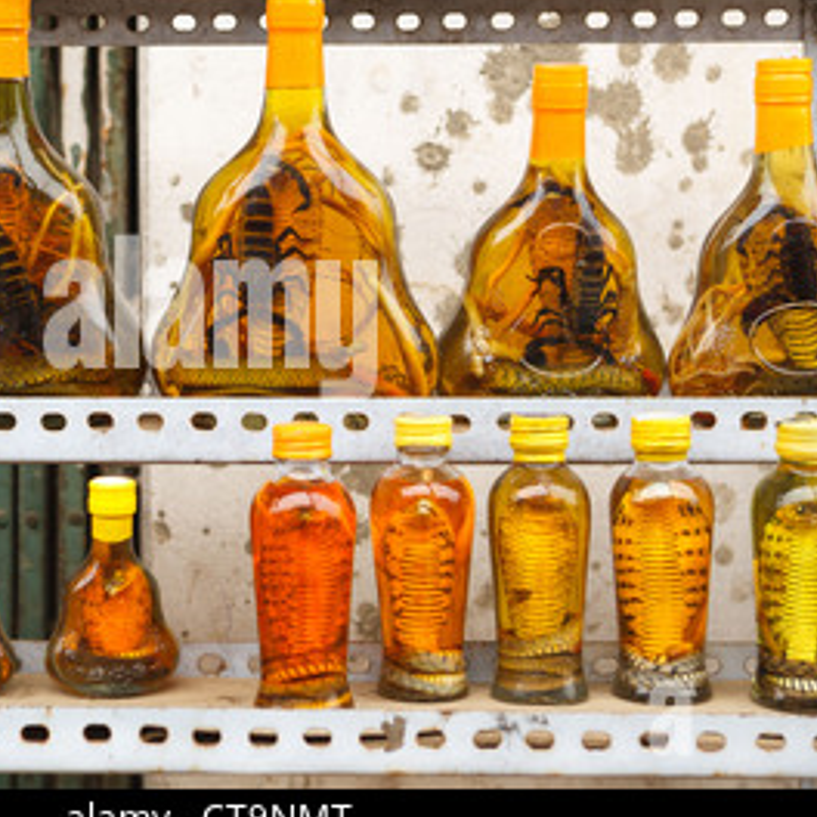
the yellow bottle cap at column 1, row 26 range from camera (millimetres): 1383
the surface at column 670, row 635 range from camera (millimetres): 1382
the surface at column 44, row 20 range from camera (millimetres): 1565
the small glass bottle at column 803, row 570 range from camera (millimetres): 1370
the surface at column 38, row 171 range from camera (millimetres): 1412
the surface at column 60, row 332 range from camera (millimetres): 1390
